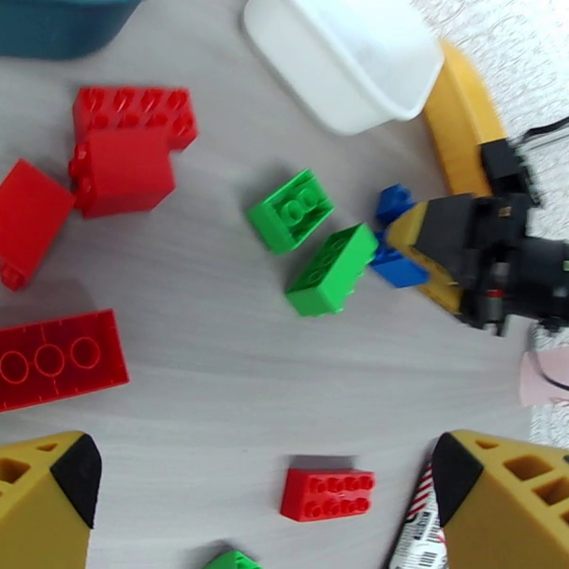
**Suppose the frame were flipped horizontally; would the green brick at (294, 210) then be rightward of the blue brick at (396, 200)?**
Yes.

**If the green brick at (294, 210) were moved to the other side of the blue brick at (396, 200), which way would it travel in the picture, right or left?**
Right.

